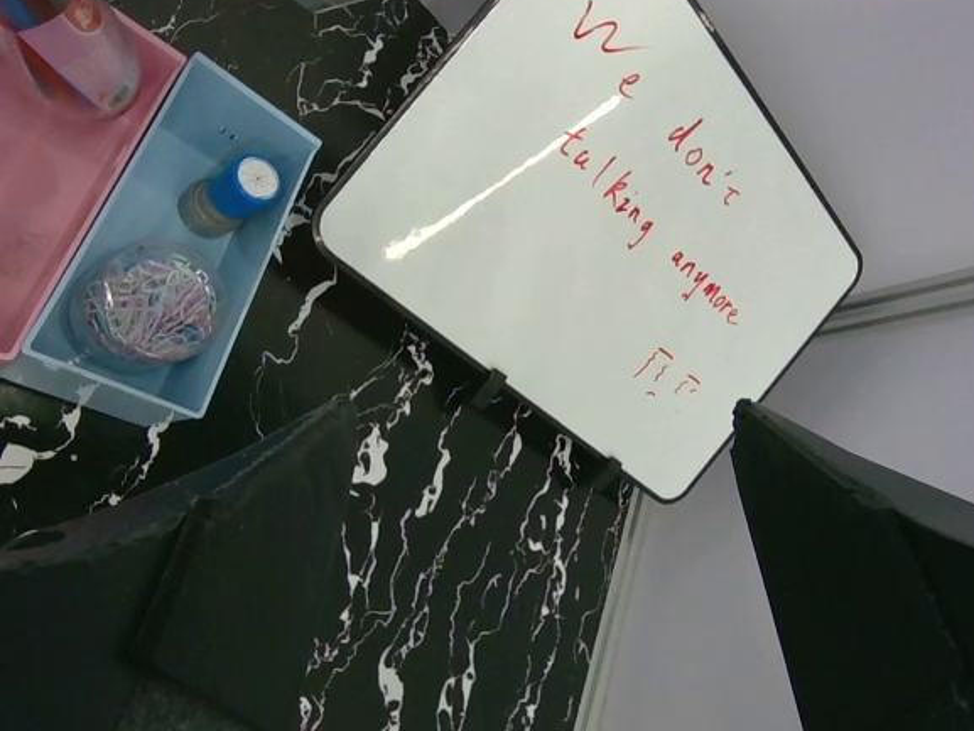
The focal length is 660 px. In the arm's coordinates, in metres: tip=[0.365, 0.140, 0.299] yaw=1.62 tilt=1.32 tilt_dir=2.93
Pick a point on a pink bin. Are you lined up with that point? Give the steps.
Pink bin: pixel (61, 161)
Where the gripper would land if lowered straight down: (159, 503)
Offset right in the picture ≈ -0.078 m
Offset up in the picture ≈ 0.168 m
Picture right, in the arm's axes = (cos(yaw), sin(yaw)) = (cos(1.62), sin(1.62)) = (-0.049, 0.999)
Picture up, in the arm's axes = (-sin(yaw), cos(yaw)) = (-0.999, -0.049)
Move = offset right × picture right + offset up × picture up = -0.078 × (-0.049, 0.999) + 0.168 × (-0.999, -0.049) = (-0.164, -0.086) m
Goal = tip + move = (0.365, 0.140) + (-0.164, -0.086) = (0.201, 0.054) m
Length of the move = √((-0.164)² + (-0.086)²) = 0.185 m
Lined up (within 0.02 m)? 0.185 ≥ 0.02, so no
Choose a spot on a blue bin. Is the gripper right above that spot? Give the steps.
Blue bin: pixel (211, 119)
Where the gripper would land if lowered straight down: (159, 503)
Offset right in the picture ≈ -0.021 m (measured parallel to the ground, though from here the point appears right of the landing spot)
Offset up in the picture ≈ 0.202 m
Picture right, in the arm's axes = (cos(yaw), sin(yaw)) = (cos(1.62), sin(1.62)) = (-0.049, 0.999)
Picture up, in the arm's axes = (-sin(yaw), cos(yaw)) = (-0.999, -0.049)
Move = offset right × picture right + offset up × picture up = -0.021 × (-0.049, 0.999) + 0.202 × (-0.999, -0.049) = (-0.201, -0.031) m
Goal = tip + move = (0.365, 0.140) + (-0.201, -0.031) = (0.164, 0.109) m
Length of the move = √((-0.201)² + (-0.031)²) = 0.203 m
Lined up (within 0.02 m)? 0.203 ≥ 0.02, so no
